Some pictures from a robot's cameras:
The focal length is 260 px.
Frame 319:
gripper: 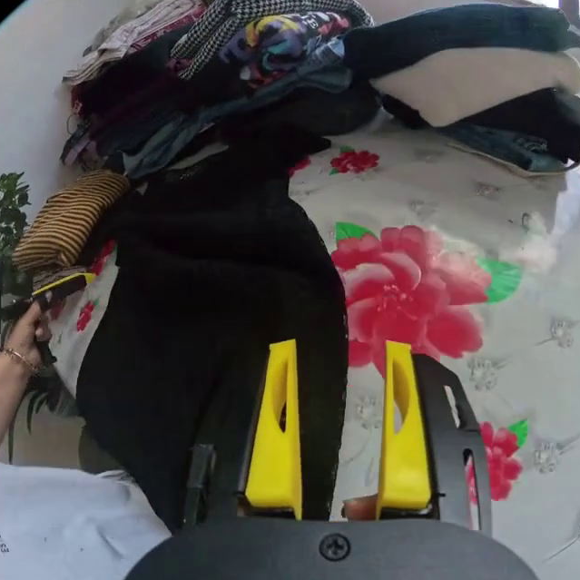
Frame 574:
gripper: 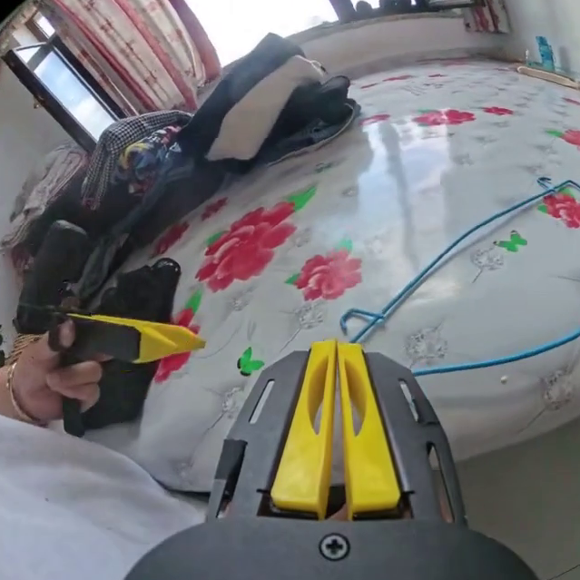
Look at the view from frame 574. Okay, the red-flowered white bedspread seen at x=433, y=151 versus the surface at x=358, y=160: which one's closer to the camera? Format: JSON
{"estimate": "red-flowered white bedspread seen at x=433, y=151"}
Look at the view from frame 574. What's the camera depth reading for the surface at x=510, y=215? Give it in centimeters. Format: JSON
{"estimate_cm": 26}
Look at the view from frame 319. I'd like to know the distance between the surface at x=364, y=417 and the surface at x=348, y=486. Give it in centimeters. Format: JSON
{"estimate_cm": 8}
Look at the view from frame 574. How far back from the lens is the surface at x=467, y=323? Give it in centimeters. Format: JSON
{"estimate_cm": 20}
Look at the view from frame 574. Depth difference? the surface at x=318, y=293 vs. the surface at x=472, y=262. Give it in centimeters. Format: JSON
{"estimate_cm": 8}
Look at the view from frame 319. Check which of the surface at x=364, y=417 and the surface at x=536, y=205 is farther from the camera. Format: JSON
{"estimate": "surface at x=536, y=205"}
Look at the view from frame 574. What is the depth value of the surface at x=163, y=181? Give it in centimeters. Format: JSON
{"estimate_cm": 76}
